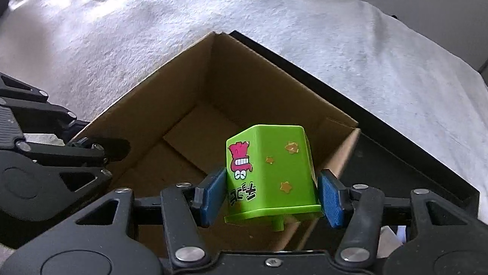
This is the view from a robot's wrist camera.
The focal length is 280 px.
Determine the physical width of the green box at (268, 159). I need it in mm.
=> about 40 millimeters
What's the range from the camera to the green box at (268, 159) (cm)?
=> about 12.3 centimeters
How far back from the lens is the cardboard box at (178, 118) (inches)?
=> about 10.0 inches
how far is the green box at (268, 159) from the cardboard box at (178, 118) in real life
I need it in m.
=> about 0.158 meters
